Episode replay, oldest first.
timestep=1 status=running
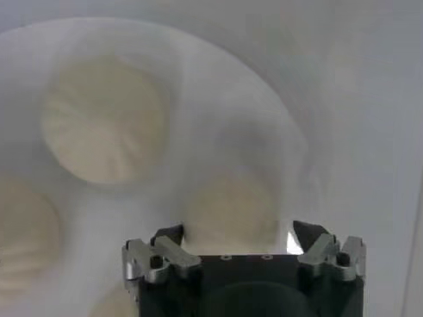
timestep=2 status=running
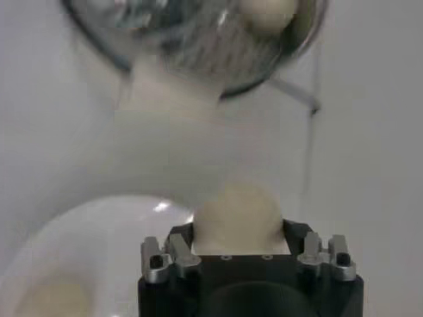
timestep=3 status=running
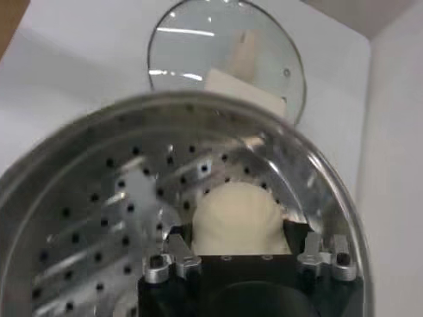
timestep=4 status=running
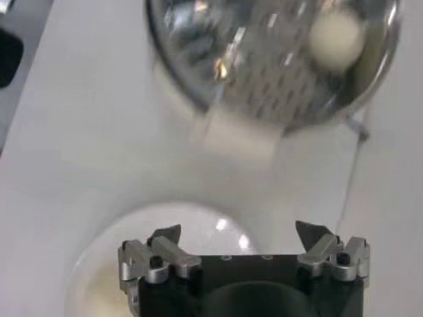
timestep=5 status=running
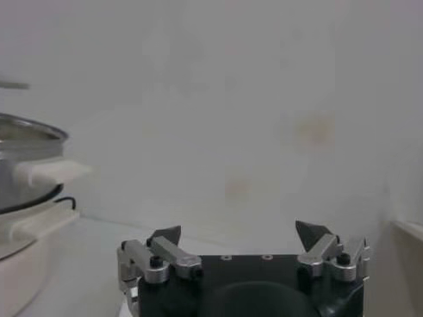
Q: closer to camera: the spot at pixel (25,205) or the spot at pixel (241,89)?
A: spot at pixel (25,205)
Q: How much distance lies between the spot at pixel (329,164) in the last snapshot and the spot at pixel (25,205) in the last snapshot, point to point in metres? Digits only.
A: 0.598
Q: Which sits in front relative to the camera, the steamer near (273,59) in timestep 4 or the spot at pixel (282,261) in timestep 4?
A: spot at pixel (282,261) in timestep 4
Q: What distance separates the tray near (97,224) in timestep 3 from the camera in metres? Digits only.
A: 0.250
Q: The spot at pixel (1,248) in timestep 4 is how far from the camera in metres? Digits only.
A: 0.413
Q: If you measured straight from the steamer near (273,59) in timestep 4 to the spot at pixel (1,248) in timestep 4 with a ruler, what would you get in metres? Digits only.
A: 0.454
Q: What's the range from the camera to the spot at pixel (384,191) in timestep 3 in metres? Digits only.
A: 0.468
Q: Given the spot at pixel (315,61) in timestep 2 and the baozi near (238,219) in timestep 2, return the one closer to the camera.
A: baozi near (238,219) in timestep 2
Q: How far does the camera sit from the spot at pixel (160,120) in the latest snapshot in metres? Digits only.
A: 0.669
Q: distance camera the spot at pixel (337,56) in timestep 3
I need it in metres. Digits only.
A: 0.557
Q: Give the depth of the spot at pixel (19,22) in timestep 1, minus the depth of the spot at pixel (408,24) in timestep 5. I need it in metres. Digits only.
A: -0.423
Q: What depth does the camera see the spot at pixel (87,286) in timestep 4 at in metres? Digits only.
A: 0.434
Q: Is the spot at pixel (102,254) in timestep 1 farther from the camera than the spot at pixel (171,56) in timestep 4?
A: Nope
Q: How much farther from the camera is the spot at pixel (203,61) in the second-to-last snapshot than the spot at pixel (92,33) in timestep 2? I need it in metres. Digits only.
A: 0.062
